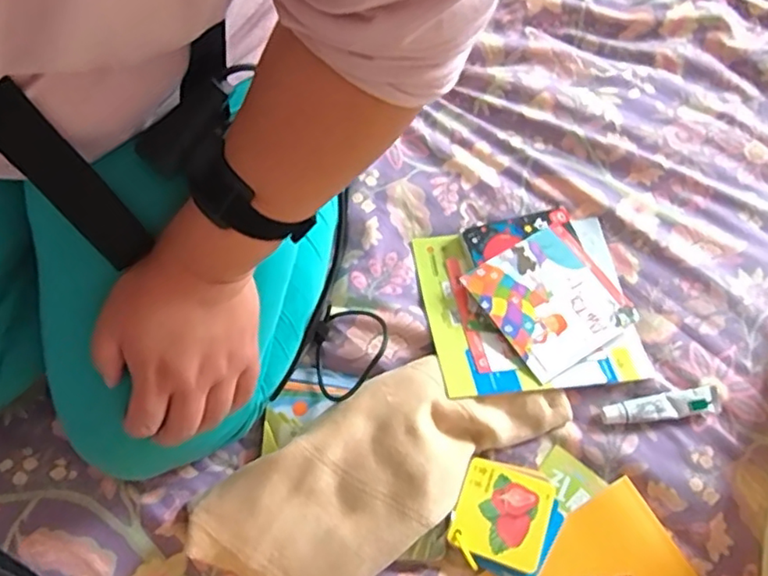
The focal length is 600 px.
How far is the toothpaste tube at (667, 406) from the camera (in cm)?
58.1
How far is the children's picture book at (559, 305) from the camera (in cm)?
61.6
